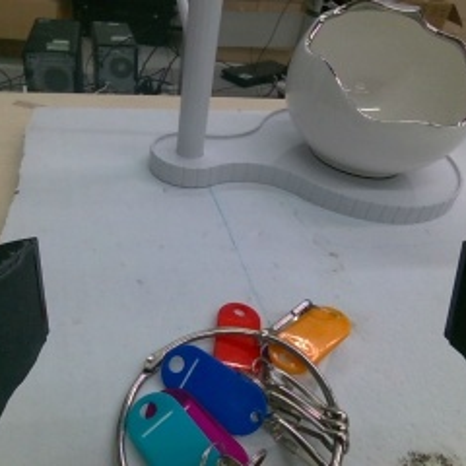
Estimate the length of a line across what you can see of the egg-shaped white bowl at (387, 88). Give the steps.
Actual span ~ 12.5 cm
Edges: (305, 38), (454, 146)
Apparent span = sqrt((454 - 305)**2 + (146 - 38)**2) = 184 px
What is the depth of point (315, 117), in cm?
28.9
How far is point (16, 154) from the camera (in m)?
0.346
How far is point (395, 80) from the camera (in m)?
0.345
